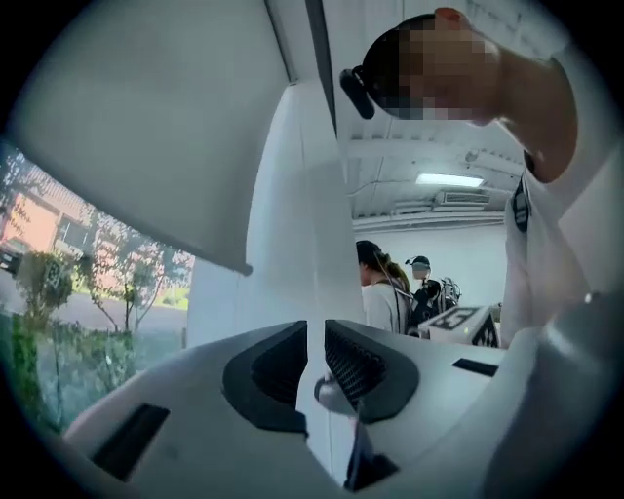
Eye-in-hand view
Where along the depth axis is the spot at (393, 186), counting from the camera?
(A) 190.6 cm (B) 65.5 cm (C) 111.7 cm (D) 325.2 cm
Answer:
A
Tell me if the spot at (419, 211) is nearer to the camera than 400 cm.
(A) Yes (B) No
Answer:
A
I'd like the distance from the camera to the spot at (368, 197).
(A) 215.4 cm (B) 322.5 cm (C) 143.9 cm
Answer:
A
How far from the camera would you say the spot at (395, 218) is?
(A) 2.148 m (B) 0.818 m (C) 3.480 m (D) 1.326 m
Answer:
A
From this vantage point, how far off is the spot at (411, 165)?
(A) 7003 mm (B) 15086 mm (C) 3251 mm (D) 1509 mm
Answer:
D
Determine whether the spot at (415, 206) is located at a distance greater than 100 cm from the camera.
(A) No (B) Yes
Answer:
B
